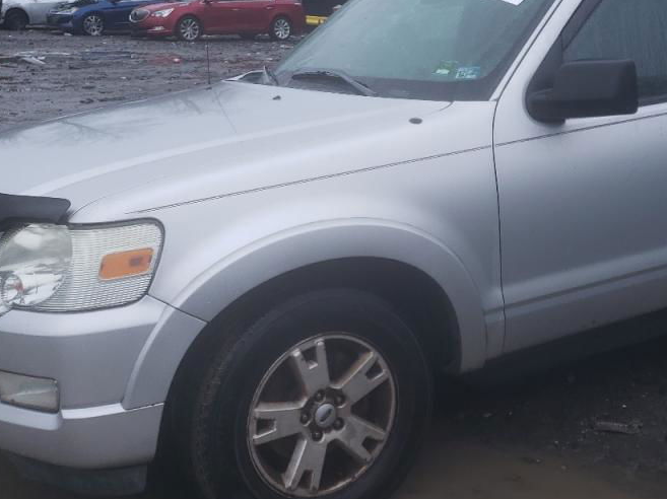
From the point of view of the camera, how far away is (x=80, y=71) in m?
19.1

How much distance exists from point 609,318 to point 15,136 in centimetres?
220

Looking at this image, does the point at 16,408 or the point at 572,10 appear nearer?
the point at 16,408

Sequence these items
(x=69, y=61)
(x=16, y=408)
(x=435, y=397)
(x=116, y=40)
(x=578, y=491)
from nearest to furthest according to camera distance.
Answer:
1. (x=16, y=408)
2. (x=578, y=491)
3. (x=435, y=397)
4. (x=69, y=61)
5. (x=116, y=40)

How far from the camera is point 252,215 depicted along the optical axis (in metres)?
3.34

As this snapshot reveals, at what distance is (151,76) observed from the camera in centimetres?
1808

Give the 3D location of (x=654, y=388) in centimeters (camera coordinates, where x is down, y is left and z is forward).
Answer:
(59, -136, 479)

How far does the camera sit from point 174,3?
28.0 meters

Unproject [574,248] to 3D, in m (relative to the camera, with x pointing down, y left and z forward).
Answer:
(0.00, -0.83, 3.91)

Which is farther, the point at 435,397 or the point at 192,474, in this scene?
the point at 435,397

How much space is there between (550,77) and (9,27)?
29.9 meters

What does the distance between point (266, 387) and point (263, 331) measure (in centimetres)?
20

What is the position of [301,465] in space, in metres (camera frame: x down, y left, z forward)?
(0.65, 0.09, 3.52)

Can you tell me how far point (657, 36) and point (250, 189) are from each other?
5.93 feet

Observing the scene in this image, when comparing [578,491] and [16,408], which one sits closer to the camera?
[16,408]

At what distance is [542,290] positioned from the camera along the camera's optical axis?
153 inches

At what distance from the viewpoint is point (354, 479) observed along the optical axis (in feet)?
12.0

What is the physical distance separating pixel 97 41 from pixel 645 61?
24.8 meters

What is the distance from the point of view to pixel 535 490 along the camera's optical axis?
155 inches

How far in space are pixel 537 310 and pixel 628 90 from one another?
812 mm

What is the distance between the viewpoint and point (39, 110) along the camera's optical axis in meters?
13.7

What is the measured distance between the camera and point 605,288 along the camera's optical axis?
4.02 m

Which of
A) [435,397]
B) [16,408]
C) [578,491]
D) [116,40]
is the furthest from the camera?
[116,40]
